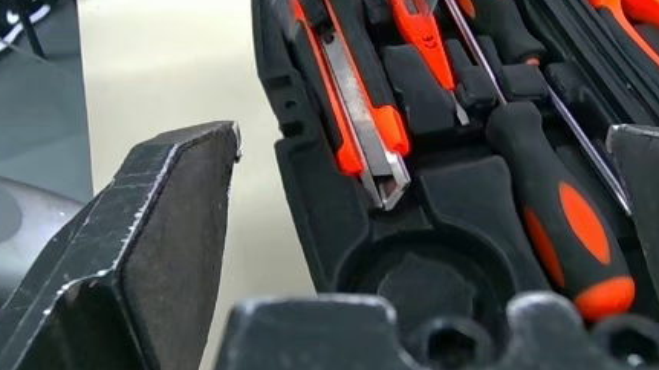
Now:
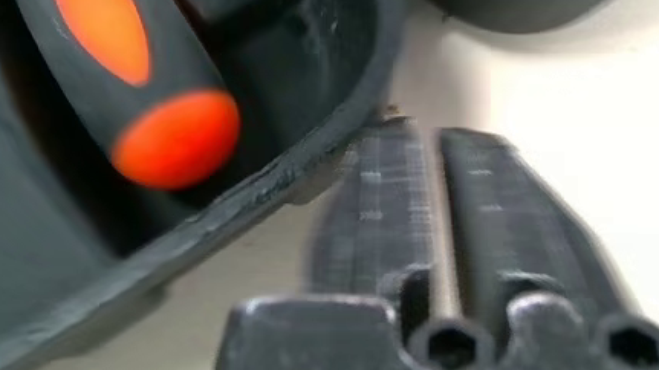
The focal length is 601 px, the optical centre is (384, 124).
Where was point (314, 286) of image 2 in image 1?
on the gripper
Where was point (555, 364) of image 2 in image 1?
on the gripper
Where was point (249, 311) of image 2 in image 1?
on the gripper
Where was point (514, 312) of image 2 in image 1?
on the gripper
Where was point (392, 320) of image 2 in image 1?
on the gripper
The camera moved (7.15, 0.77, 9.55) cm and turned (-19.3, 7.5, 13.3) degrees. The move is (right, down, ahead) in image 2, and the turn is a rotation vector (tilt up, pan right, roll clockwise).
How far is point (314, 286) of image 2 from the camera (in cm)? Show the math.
Match in image 1: it moves with the camera, so can't triangulate
Depth ≈ 6.5 cm
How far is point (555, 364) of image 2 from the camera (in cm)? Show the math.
Match in image 1: it moves with the camera, so can't triangulate
Depth ≈ 5.2 cm
